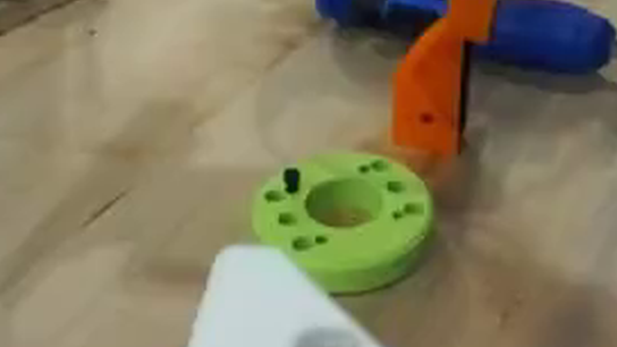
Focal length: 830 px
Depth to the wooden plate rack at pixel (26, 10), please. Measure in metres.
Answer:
0.609
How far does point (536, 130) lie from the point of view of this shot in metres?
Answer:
0.484
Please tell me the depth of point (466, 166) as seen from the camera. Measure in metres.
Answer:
0.460
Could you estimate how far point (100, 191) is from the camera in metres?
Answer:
0.460
